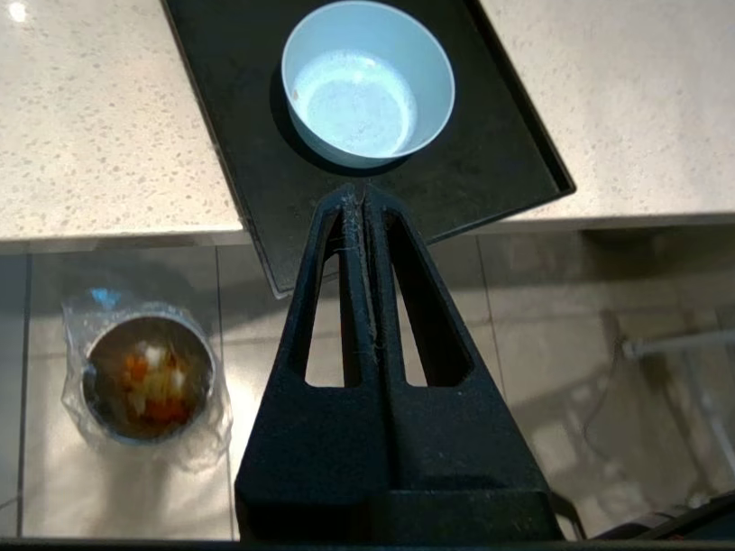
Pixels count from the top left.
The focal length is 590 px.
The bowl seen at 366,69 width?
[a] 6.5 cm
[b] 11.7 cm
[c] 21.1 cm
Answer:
[b]
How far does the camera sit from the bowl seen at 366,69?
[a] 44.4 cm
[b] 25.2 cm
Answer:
[a]
